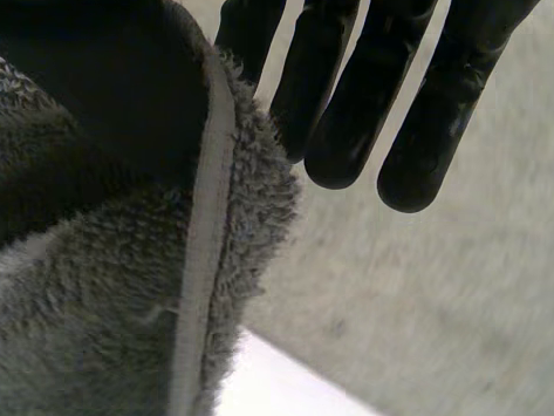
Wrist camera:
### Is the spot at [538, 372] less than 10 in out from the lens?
nope

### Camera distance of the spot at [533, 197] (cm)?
58.2 cm

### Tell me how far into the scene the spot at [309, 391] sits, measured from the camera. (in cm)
59.7 cm

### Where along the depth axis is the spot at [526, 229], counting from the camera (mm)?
584 mm

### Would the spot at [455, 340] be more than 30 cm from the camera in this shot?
yep

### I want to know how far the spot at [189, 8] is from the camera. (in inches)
29.1 in

